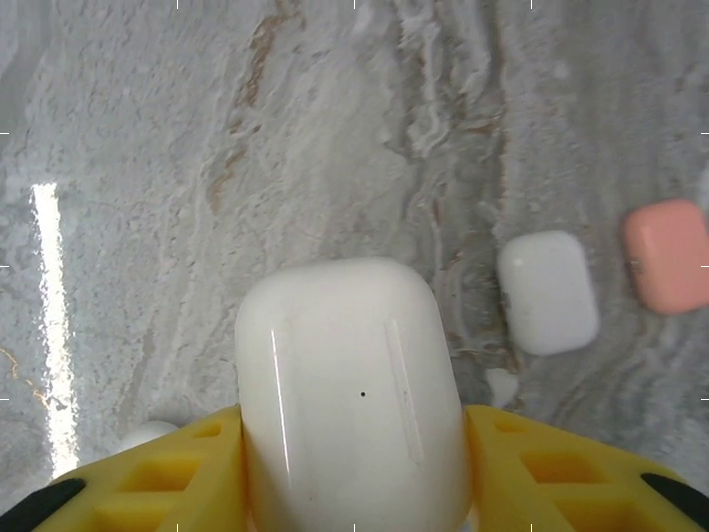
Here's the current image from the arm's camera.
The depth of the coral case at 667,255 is 22.3 cm.
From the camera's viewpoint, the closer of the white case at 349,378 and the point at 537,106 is the white case at 349,378.
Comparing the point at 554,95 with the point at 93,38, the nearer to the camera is the point at 93,38.
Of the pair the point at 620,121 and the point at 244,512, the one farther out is the point at 620,121.
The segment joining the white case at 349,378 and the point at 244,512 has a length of 3.3 cm.
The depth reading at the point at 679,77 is 26.1 cm.
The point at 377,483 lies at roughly 7.7 cm from the camera.
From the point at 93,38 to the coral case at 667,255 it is 29.9 cm.
